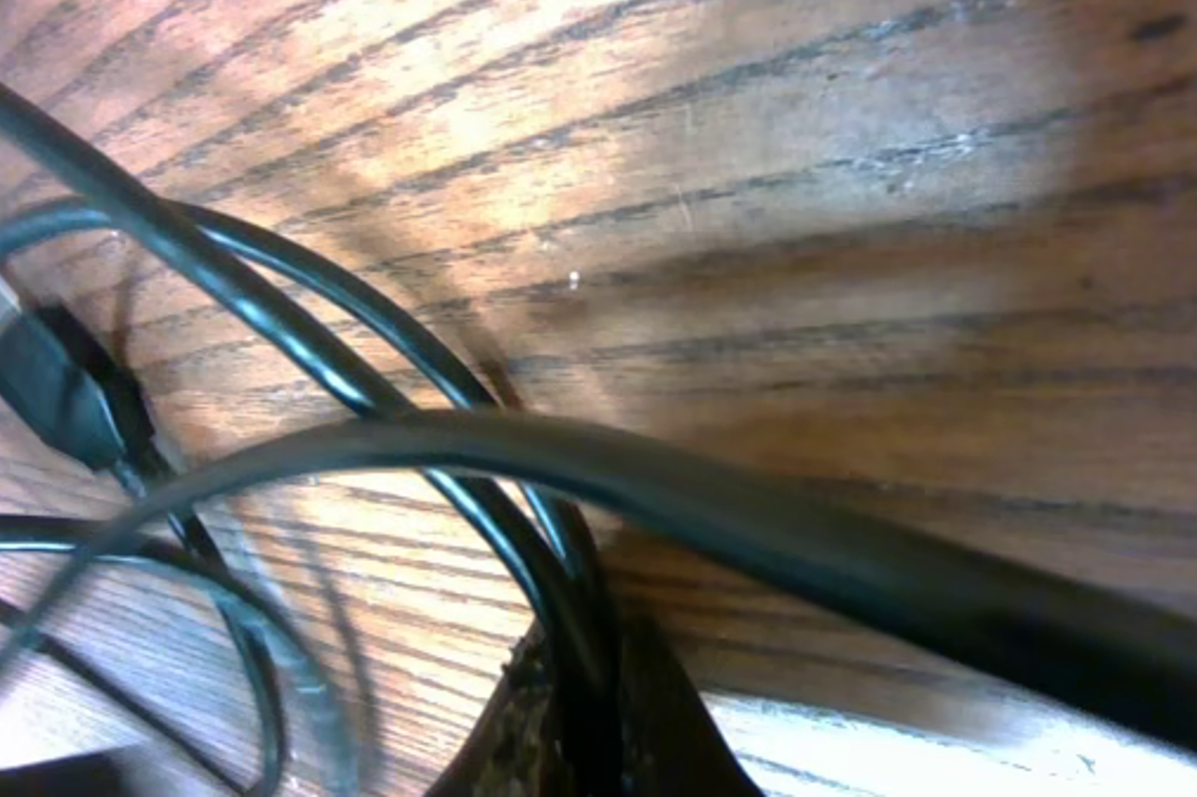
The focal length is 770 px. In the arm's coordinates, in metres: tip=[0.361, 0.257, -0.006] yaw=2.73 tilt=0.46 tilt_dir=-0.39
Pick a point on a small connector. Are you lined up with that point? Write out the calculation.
Small connector: pixel (72, 393)
Spot straight below the gripper: (624, 633)
Gap right in the picture ≈ -0.098 m
Gap up in the picture ≈ 0.014 m
Picture right, in the arm's axes = (cos(yaw), sin(yaw)) = (cos(2.73), sin(2.73)) = (-0.916, 0.400)
Picture up, in the arm's axes = (-sin(yaw), cos(yaw)) = (-0.400, -0.916)
Move = gap right · picture right + gap up · picture up = -0.098 · (-0.916, 0.400) + 0.014 · (-0.400, -0.916) = (0.084, -0.052) m
Goal = tip + move = (0.361, 0.257) + (0.084, -0.052) = (0.445, 0.205) m
Distance to move = √(0.084² + (-0.052)²) = 0.099 m
Lined up (within 0.02 m)? 0.099 ≥ 0.02, so no
